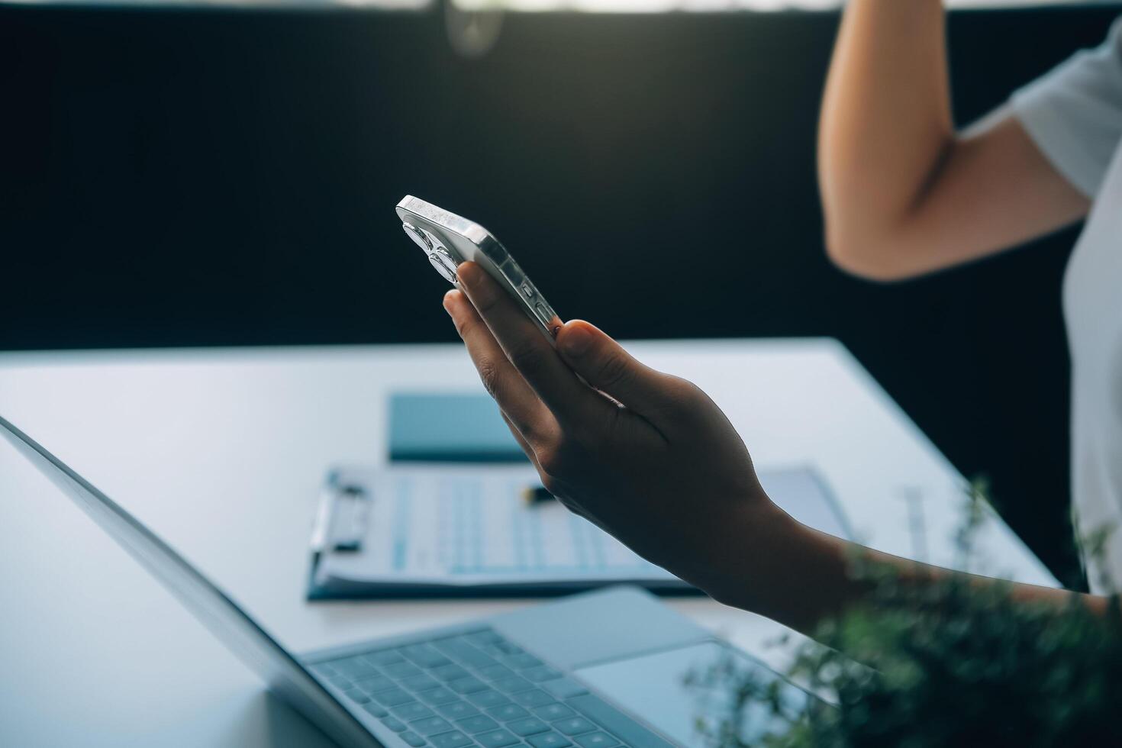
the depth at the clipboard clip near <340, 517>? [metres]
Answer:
Around 1.063 m
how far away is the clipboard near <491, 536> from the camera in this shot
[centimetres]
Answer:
Around 106.8 cm
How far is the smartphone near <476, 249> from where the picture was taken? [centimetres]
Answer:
Around 77.8 cm
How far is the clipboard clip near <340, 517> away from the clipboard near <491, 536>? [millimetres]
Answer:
Around 96 mm
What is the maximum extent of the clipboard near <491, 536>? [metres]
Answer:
Around 0.335 m
